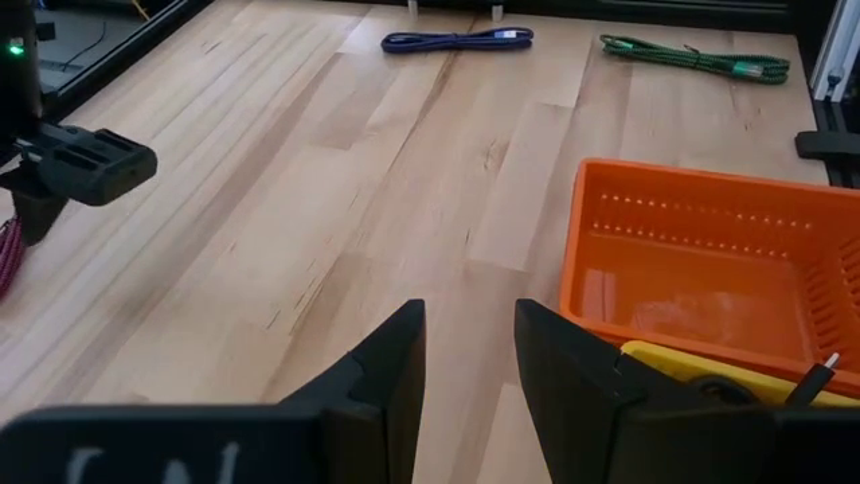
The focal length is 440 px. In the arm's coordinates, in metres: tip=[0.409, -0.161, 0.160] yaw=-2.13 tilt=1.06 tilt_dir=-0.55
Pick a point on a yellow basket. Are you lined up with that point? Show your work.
Yellow basket: pixel (681, 365)
Spot straight below the gripper: (464, 477)
Offset right in the image ≈ 0.094 m
Offset up in the image ≈ 0.025 m
Image right, in the arm's axes = (cos(yaw), sin(yaw)) = (cos(-2.13), sin(-2.13)) = (-0.531, -0.848)
Image up, in the arm's axes = (-sin(yaw), cos(yaw)) = (0.848, -0.531)
Move = offset right × image right + offset up × image up = 0.094 × (-0.531, -0.848) + 0.025 × (0.848, -0.531) = (-0.029, -0.093) m
Target = tip + move = (0.409, -0.161) + (-0.029, -0.093) = (0.380, -0.254) m
Length of the move = √((-0.029)² + (-0.093)²) = 0.097 m
Lined up (within 0.02 m)? 0.097 ≥ 0.02, so no
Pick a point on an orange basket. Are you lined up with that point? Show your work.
Orange basket: pixel (712, 260)
Spot straight below the gripper: (464, 477)
Offset right in the image ≈ 0.171 m
Offset up in the image ≈ 0.121 m
Image right, in the arm's axes = (cos(yaw), sin(yaw)) = (cos(-2.13), sin(-2.13)) = (-0.531, -0.848)
Image up, in the arm's axes = (-sin(yaw), cos(yaw)) = (0.848, -0.531)
Move = offset right × image right + offset up × image up = 0.171 × (-0.531, -0.848) + 0.121 × (0.848, -0.531) = (0.012, -0.209) m
Target = tip + move = (0.409, -0.161) + (0.012, -0.209) = (0.421, -0.370) m
Length of the move = √(0.012² + (-0.209)²) = 0.209 m
Lined up (within 0.02 m)? 0.209 ≥ 0.02, so no
